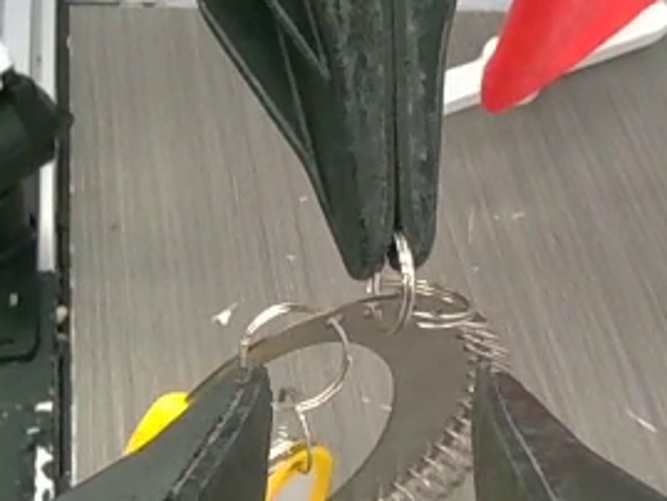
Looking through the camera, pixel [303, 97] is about 20 cm away.
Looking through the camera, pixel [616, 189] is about 78 cm away.
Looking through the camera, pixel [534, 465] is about 10 cm away.
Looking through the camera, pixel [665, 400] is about 67 cm away.
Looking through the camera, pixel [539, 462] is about 10 cm away.
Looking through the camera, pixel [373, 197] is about 18 cm away.
